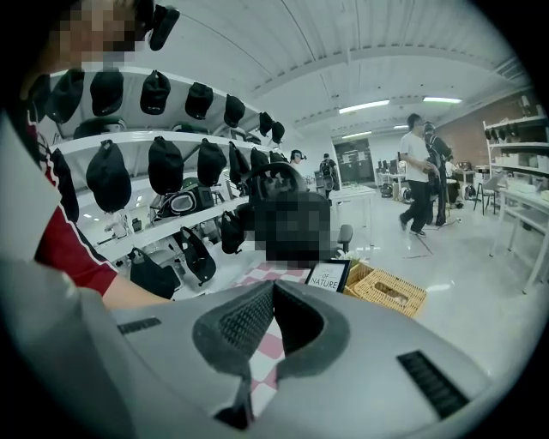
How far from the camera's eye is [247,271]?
685 millimetres

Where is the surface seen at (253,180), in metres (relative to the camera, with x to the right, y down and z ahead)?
(-0.084, -0.156, 0.525)

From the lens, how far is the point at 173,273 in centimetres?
57.1

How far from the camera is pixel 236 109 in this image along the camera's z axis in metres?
0.723

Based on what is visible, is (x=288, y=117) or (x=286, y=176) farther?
(x=288, y=117)

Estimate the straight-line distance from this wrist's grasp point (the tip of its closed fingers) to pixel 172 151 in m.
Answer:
0.562

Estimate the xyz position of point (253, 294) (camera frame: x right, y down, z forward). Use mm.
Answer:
(-13, 51, 77)

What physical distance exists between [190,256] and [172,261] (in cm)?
24.6

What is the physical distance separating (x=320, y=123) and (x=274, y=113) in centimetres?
146.0

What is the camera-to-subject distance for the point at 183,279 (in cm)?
63.9

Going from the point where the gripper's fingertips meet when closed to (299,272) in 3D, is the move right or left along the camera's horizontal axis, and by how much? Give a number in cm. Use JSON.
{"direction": "right", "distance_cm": 13.1}

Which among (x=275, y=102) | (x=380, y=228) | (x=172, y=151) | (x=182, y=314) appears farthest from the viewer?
(x=275, y=102)

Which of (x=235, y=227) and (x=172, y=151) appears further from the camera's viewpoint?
(x=235, y=227)

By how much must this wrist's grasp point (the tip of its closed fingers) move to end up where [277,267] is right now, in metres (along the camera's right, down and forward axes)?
(0.028, 0.212, 0.555)

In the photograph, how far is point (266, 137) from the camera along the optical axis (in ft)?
4.638

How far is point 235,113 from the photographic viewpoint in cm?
73.9

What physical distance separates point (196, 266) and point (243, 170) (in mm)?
610

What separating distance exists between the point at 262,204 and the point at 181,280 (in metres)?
0.647

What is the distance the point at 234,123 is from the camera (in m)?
0.789

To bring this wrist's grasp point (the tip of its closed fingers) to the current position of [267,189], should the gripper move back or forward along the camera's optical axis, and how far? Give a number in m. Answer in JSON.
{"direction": "forward", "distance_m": 0.422}

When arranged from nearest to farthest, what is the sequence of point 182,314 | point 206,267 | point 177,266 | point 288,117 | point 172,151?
point 182,314, point 172,151, point 206,267, point 177,266, point 288,117

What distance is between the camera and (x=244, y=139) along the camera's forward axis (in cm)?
107.5

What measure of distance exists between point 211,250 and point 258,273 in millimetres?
319

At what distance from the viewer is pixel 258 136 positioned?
4.798ft

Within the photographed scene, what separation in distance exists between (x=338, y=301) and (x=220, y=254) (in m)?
1.069

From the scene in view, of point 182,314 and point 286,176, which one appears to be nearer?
point 182,314

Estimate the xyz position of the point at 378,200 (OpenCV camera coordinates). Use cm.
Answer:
(330.1, -54.6, 338.0)
